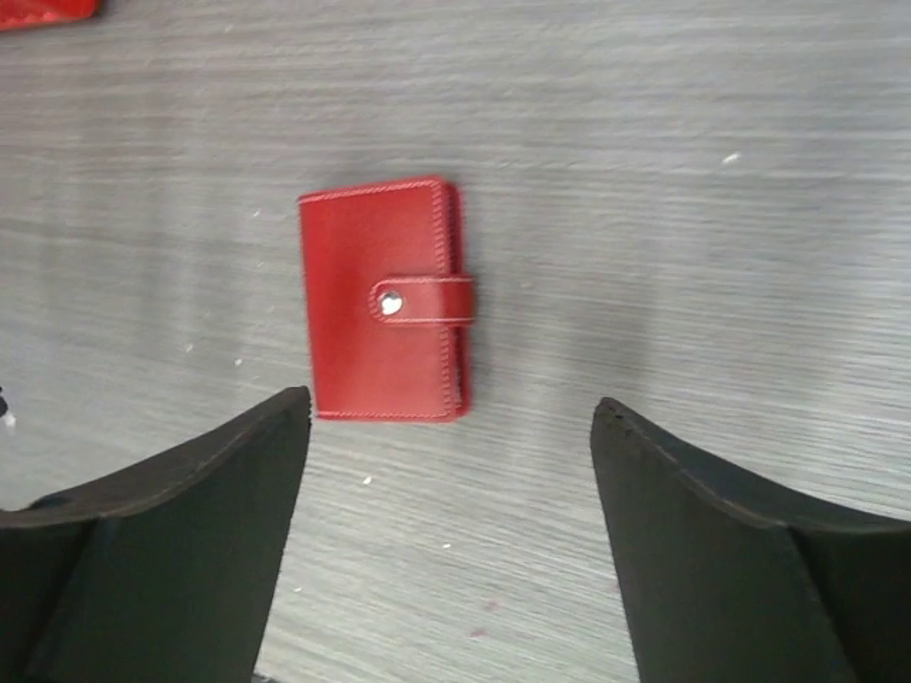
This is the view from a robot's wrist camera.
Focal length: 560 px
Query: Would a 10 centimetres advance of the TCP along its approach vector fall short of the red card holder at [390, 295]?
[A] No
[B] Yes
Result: A
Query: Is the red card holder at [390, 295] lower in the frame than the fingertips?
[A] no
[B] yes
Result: A
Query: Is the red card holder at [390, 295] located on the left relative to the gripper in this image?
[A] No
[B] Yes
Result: B
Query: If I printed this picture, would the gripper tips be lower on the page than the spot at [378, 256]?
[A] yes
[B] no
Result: A
